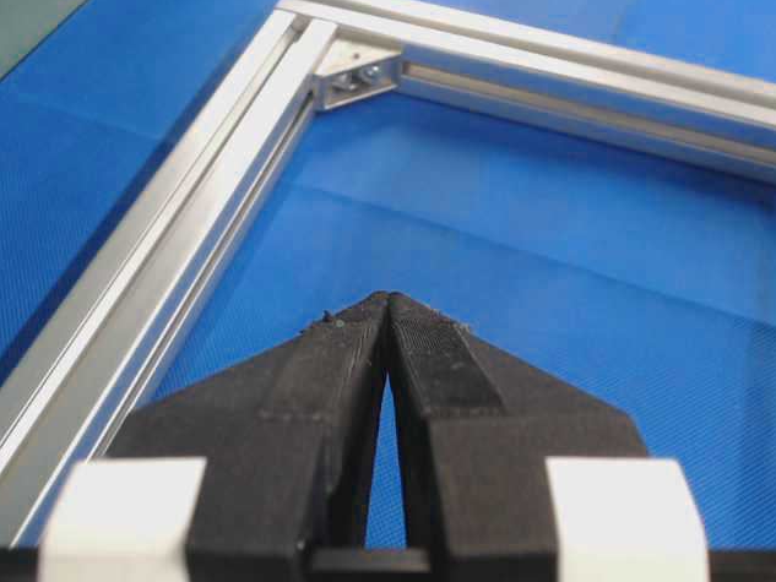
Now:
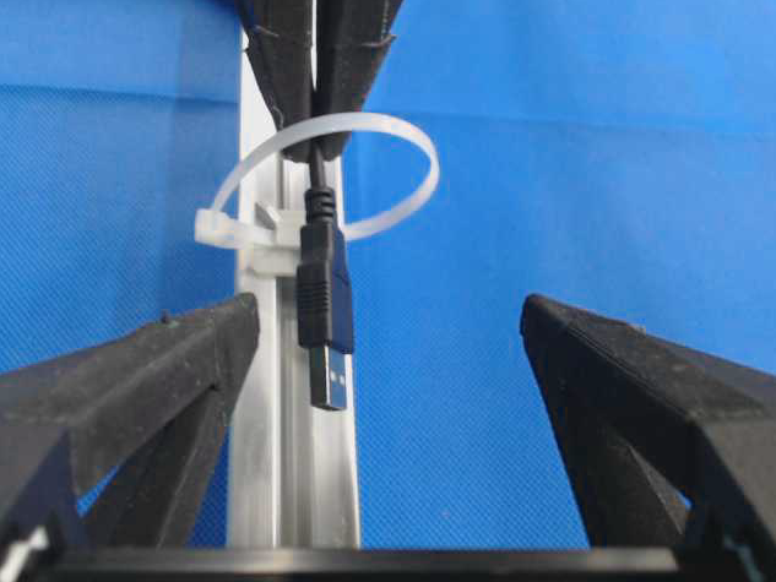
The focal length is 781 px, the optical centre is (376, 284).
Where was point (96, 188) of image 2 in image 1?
[756, 417]
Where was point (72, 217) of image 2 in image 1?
[738, 442]
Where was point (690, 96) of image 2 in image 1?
out of view
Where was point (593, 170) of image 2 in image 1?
out of view
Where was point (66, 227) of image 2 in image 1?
[734, 450]
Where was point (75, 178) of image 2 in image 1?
[736, 402]
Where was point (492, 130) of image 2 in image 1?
out of view
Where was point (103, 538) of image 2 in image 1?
on the gripper
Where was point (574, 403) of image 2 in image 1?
on the gripper
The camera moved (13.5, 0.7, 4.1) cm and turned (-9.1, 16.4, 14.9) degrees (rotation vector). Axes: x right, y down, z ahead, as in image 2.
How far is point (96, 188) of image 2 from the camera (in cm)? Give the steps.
In image 1: (756, 417)
Lens distortion: small
With the camera's turn undone = (756, 417) rotated by (9.1, -16.4, -14.9) degrees = (511, 221)
Parallax in x = 511 - 96 = 415 px
Pixels from centre = 511 - 376 = 135 px
Depth = (focal length × move right - pixels from centre × move ahead) / parallax = (781 × 13.5 - 135 × 4.1) / 415 = (10543.5 - 553.5) / 415 = 9990 / 415 = 24.1 cm
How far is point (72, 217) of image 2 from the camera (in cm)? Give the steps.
In image 1: (738, 442)
Lens distortion: small
With the camera's turn undone = (738, 442) rotated by (9.1, -16.4, -14.9) degrees = (501, 247)
Parallax in x = 501 - 72 = 429 px
Pixels from centre = 501 - 376 = 125 px
Depth = (focal length × move right - pixels from centre × move ahead) / parallax = (781 × 13.5 - 125 × 4.1) / 429 = (10543.5 - 512.5) / 429 = 10031 / 429 = 23.4 cm
